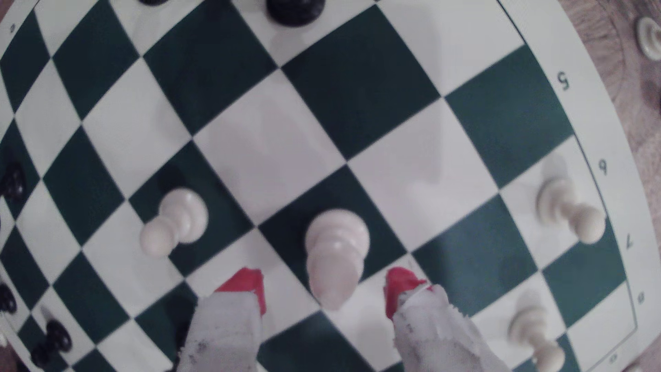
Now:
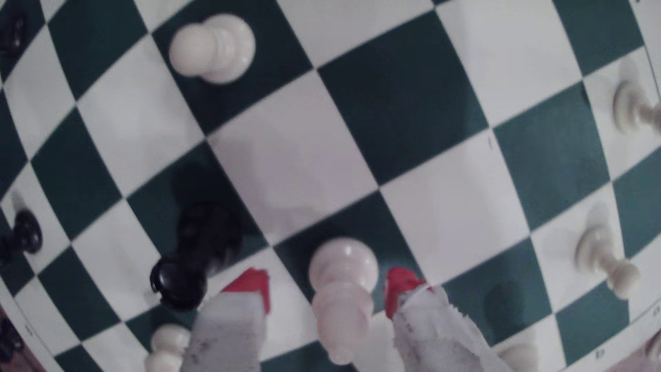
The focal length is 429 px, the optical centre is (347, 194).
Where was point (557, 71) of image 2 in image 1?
[471, 189]
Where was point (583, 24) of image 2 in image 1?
[499, 134]
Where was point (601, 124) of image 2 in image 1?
[523, 224]
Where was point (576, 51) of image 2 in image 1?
[490, 164]
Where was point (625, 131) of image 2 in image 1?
[551, 225]
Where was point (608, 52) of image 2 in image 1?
[529, 154]
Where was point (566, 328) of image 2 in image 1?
out of view
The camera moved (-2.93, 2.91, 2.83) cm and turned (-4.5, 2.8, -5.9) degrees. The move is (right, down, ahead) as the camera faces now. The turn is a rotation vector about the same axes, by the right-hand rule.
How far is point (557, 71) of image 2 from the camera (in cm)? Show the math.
Same point in image 1: (471, 189)
Lens distortion: too large to triangulate
Depth by eye ~ 11.0 cm
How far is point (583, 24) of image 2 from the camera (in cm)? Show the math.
Same point in image 1: (499, 134)
Lens distortion: too large to triangulate
Depth by eye ~ 10.4 cm
